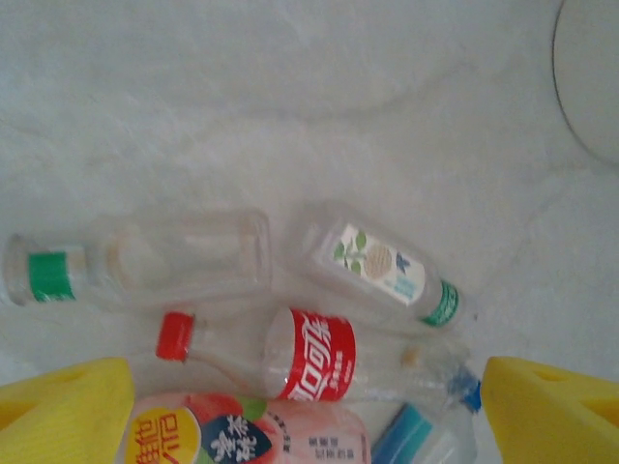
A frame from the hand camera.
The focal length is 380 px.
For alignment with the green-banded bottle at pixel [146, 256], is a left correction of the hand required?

Yes

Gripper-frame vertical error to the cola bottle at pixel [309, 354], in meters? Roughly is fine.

down: 0.10

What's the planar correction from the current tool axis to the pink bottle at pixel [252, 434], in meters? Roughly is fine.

left: 0.03; down: 0.15

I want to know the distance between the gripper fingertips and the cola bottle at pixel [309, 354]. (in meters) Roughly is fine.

0.16

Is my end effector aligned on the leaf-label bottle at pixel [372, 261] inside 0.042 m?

No

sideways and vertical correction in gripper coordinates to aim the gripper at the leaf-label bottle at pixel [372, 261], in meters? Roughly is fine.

right: 0.05; down: 0.06

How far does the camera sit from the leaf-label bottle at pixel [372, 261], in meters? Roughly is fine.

0.26

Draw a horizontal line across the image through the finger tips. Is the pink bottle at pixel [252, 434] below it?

Yes

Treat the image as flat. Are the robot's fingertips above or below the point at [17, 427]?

Above

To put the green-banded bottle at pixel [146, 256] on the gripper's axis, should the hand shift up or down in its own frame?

down

